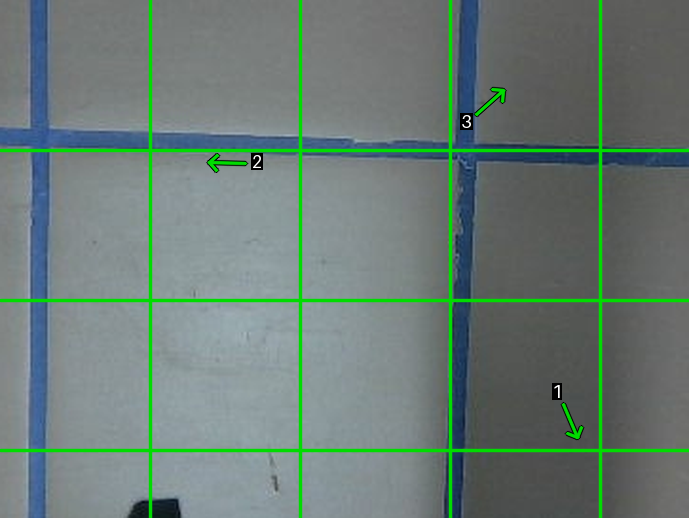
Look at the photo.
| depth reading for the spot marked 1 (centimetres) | 51 |
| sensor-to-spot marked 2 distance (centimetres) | 50 |
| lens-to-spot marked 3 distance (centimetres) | 48 |
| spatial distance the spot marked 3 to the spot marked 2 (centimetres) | 17 |
